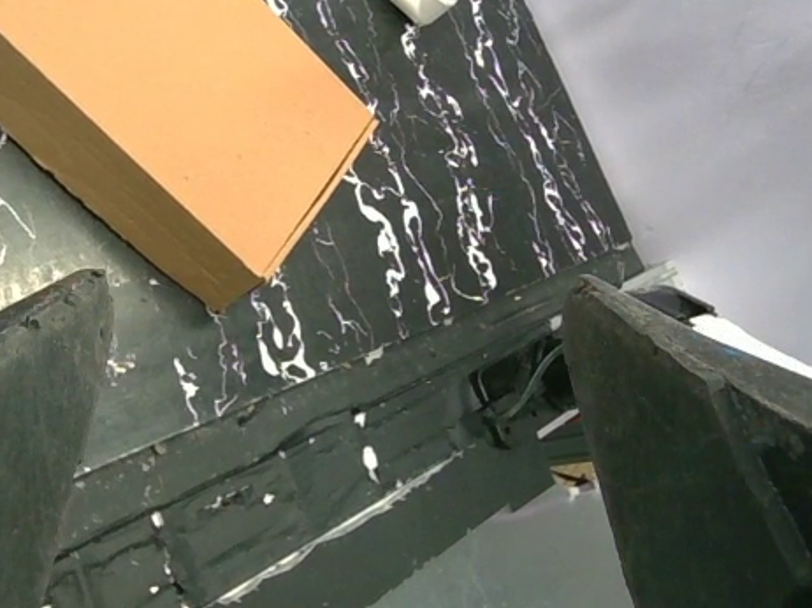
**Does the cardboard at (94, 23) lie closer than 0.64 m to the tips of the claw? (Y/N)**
Y

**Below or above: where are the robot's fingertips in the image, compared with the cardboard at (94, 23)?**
below

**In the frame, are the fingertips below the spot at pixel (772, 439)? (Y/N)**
N

